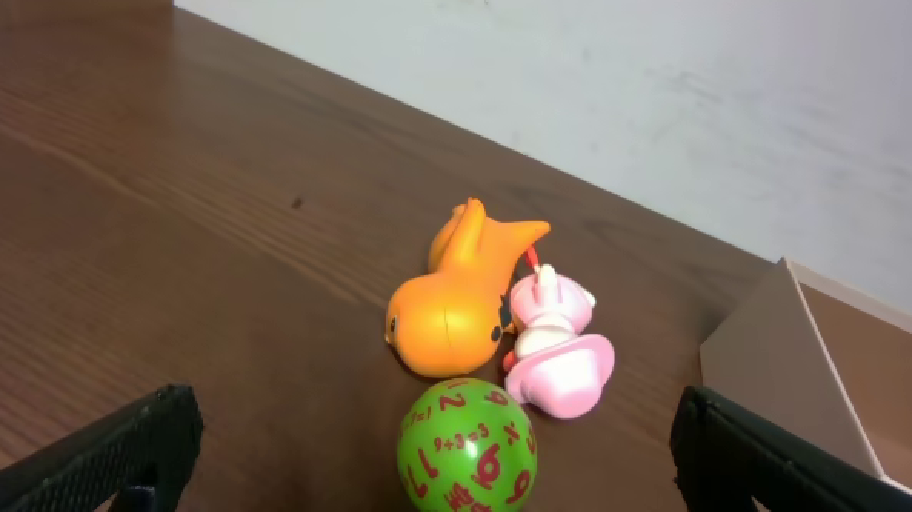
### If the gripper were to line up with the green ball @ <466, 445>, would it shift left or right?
Right.

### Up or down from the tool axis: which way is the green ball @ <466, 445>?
Down.

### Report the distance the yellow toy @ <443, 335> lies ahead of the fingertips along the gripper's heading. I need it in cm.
Approx. 15.2 centimeters.

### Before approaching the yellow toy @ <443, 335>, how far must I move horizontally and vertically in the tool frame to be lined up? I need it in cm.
Right by 0.8 centimeters; down by 9.8 centimeters.

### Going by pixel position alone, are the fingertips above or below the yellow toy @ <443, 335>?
Below.

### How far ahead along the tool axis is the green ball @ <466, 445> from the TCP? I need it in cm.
Approx. 8.2 centimeters.

